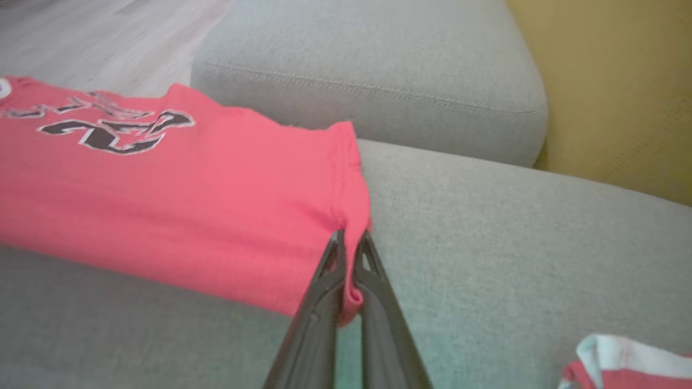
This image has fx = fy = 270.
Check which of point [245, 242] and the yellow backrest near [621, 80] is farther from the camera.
the yellow backrest near [621, 80]

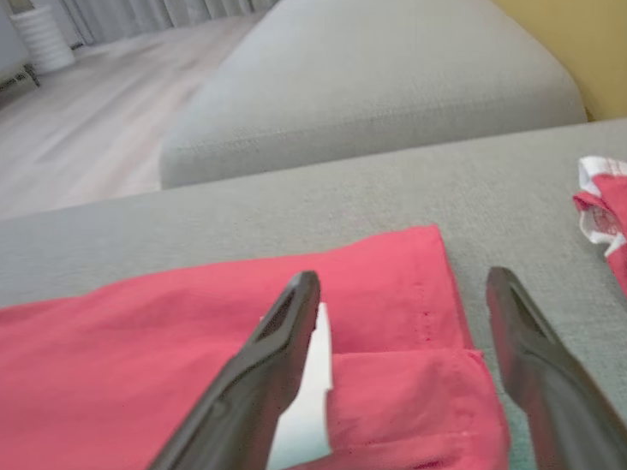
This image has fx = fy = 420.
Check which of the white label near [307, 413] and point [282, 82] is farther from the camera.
point [282, 82]

